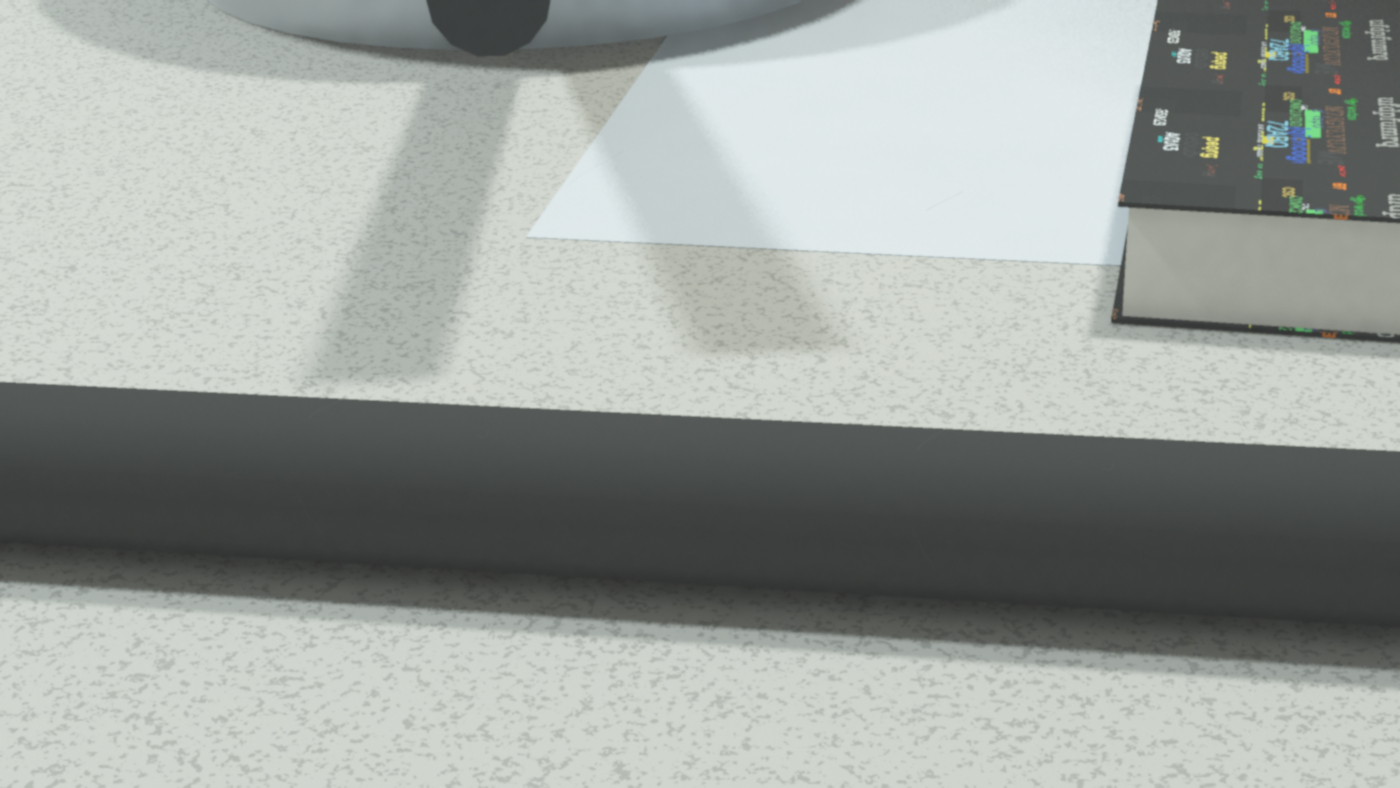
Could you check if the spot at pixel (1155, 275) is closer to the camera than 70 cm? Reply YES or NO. YES.
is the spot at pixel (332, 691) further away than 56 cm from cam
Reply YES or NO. NO.
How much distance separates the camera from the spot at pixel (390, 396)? 41.0 cm.
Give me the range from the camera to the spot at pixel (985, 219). 48.3 cm.
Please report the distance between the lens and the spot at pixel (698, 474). 33.1 cm.
